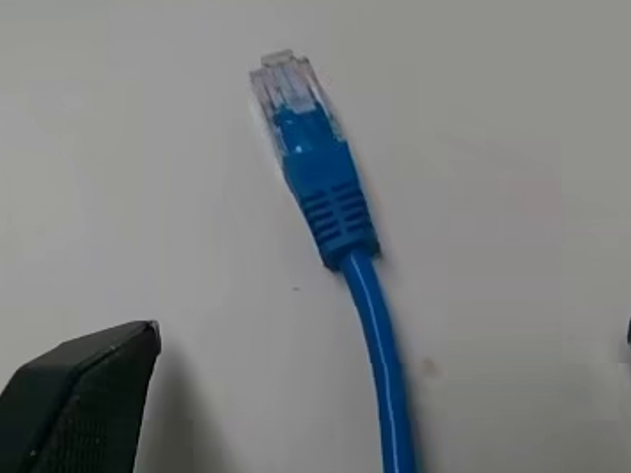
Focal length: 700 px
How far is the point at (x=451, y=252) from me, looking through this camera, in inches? 5 inches
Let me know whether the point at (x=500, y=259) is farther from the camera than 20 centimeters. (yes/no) No
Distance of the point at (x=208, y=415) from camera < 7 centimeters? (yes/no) No
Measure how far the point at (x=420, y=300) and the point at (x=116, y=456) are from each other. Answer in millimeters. 54 millimeters
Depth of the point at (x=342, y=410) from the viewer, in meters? 0.10 meters
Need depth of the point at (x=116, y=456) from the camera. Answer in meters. 0.08 meters
